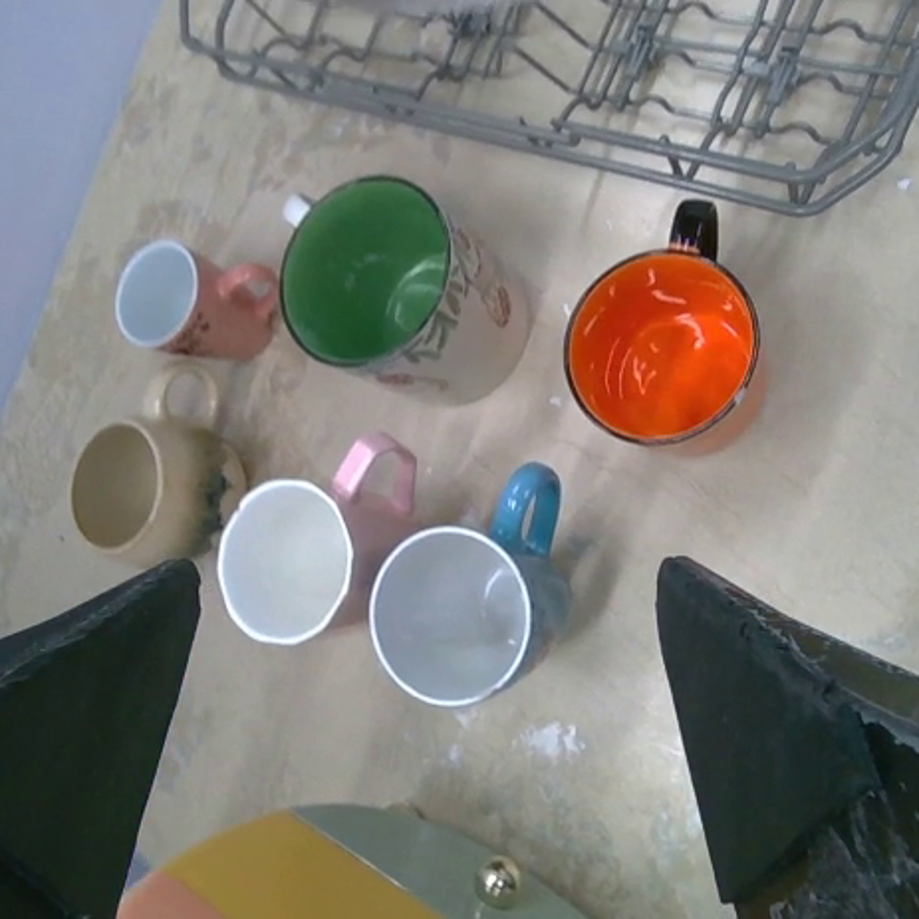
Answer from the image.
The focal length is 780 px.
**If I poke the left side of the pink cup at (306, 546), as seen in the image, does it move closer to the orange mug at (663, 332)?**
Yes

**Which should a helper touch first if told to work through the objects from right to left in this photo, the orange mug or the pink cup?**
The orange mug

